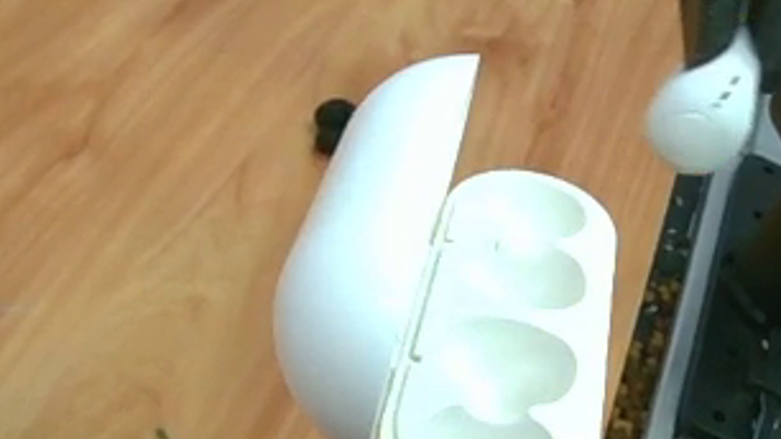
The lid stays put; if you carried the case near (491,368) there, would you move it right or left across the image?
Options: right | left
left
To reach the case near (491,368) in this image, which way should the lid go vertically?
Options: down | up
down
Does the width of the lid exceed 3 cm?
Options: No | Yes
No
